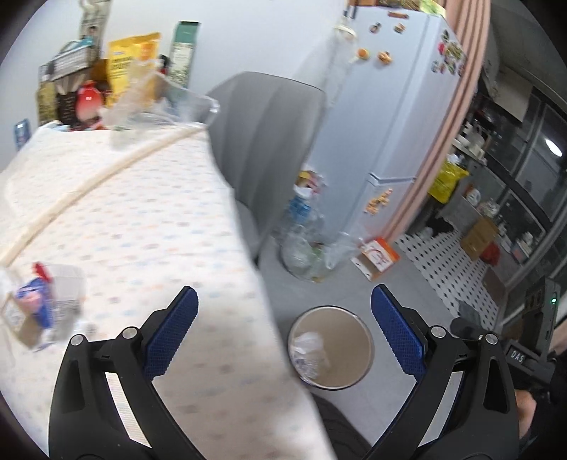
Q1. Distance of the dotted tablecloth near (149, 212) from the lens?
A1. 24.7cm or so.

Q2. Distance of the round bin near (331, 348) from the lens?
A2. 64.9cm or so.

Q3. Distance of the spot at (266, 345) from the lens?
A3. 17.1cm or so.

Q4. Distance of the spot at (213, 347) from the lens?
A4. 15.7cm or so.

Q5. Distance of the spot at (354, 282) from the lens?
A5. 118.3cm or so.

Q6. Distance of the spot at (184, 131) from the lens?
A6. 42.5cm or so.

